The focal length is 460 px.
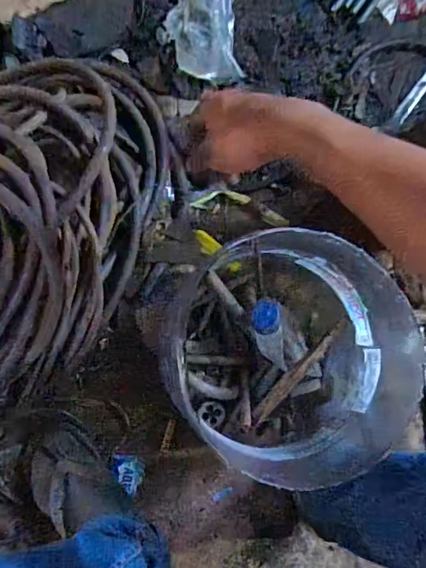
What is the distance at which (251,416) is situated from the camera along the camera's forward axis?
1.870 feet

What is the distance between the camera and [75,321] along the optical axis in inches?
23.86

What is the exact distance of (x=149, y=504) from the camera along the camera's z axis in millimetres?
632

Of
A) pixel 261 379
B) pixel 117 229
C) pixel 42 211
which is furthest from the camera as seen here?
pixel 117 229

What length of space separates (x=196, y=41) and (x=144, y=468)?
25.69 inches

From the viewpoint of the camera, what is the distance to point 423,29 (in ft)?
2.72

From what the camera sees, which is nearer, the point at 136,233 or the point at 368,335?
the point at 368,335

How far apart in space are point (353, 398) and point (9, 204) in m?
0.45

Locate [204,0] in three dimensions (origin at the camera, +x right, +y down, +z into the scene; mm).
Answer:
(-14, -434, 760)

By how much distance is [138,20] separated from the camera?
2.508ft

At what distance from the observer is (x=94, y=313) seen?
0.62 meters

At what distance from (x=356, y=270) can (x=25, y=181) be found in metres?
0.38

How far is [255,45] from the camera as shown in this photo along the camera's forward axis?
79.5 cm

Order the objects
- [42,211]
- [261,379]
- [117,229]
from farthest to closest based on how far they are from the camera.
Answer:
[117,229] > [261,379] > [42,211]

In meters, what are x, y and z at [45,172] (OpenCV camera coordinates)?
(-0.192, -0.126, 0.535)

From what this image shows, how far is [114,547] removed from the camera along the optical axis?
464 mm

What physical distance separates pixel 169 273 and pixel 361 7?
554 millimetres

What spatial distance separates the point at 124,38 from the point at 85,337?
47.4 centimetres

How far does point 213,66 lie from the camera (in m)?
0.75

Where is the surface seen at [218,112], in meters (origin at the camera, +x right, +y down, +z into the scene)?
(0.004, -0.135, 0.384)

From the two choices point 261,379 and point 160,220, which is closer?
point 261,379

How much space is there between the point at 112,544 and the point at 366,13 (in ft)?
2.91
